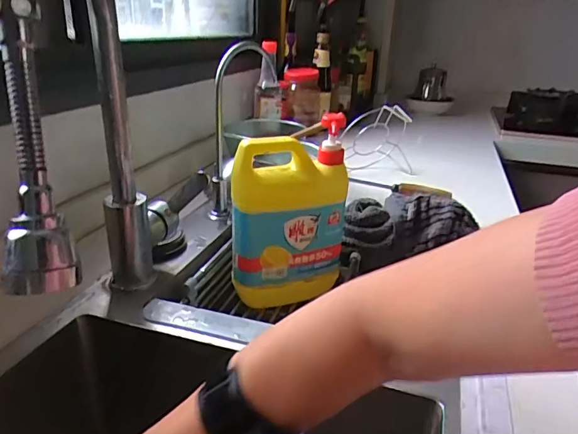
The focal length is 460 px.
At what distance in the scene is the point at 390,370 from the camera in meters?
0.28

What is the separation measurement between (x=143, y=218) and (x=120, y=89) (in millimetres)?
135

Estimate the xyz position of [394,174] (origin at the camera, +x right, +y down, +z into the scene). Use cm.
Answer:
(22.5, -9.1, 98.3)

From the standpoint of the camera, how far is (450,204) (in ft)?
2.12

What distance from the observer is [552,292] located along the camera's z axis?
19.9 cm

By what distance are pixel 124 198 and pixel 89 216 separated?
0.484ft

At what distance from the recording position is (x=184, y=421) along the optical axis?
310mm

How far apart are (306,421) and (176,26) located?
1.26 m

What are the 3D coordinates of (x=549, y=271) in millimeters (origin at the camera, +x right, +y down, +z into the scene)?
(113, 24, 200)

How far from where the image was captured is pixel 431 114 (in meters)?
1.48

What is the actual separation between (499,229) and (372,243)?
378 mm

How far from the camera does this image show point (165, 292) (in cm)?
54.9

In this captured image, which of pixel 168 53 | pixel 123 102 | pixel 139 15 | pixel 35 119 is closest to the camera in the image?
pixel 35 119

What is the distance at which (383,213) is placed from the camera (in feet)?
2.07

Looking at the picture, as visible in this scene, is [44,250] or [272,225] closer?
[44,250]

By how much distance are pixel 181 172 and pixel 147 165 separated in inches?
2.28

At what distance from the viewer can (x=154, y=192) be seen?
2.724 feet

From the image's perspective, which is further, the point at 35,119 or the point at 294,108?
the point at 294,108

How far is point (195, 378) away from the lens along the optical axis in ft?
1.51

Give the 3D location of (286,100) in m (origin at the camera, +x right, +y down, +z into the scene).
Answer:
(-0.005, -0.280, 1.107)

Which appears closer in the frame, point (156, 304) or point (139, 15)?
point (156, 304)

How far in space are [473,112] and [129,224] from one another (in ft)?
4.93

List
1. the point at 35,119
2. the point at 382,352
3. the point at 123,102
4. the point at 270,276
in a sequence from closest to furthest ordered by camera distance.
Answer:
the point at 35,119, the point at 382,352, the point at 123,102, the point at 270,276
